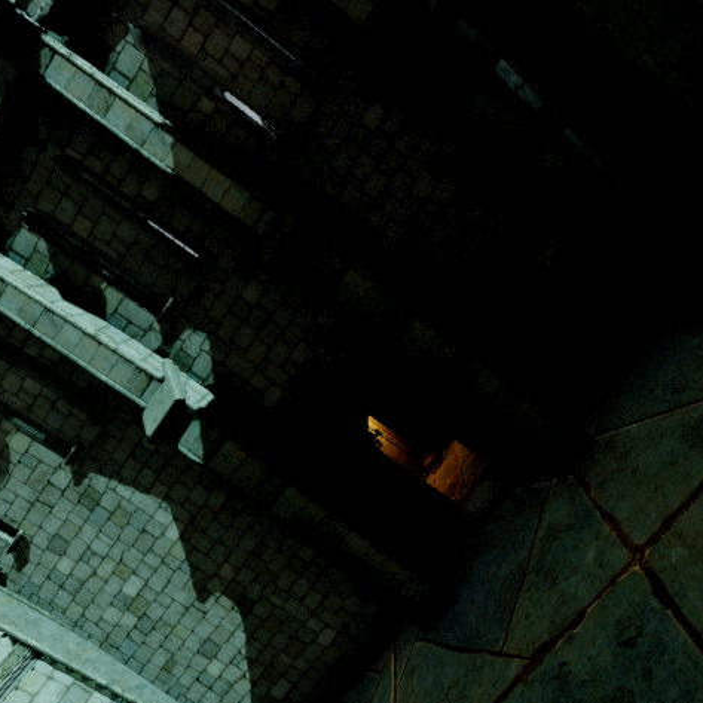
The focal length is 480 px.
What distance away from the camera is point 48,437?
8682mm

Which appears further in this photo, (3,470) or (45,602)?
(45,602)

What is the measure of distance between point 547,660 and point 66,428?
26.2ft

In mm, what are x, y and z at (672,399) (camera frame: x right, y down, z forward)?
(4066, 599, 5671)

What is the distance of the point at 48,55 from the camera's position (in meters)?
6.68

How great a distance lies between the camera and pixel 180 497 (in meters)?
8.59

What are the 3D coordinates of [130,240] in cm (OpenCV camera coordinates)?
(-338, -174, 766)

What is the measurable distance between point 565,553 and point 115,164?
8.33 meters

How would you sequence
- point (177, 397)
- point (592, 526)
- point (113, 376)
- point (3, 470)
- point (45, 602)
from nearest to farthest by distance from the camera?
1. point (592, 526)
2. point (177, 397)
3. point (113, 376)
4. point (3, 470)
5. point (45, 602)

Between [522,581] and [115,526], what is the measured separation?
22.6ft

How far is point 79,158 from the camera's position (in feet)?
24.4

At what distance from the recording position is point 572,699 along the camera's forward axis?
15.0ft

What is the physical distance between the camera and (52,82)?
22.1 feet

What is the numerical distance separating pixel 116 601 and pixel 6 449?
10.8 feet

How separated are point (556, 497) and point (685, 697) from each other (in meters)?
3.01

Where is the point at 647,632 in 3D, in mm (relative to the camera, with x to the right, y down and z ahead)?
(2756, 2601, 4273)

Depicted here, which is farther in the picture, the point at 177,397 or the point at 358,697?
the point at 358,697

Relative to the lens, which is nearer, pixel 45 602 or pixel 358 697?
pixel 358 697

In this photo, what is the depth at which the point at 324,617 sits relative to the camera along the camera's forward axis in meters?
8.65

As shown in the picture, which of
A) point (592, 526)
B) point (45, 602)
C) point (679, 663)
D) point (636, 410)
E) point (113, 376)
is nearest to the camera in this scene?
point (679, 663)

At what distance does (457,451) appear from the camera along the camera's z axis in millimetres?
10541

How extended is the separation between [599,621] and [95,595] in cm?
853

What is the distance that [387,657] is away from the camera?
320 inches
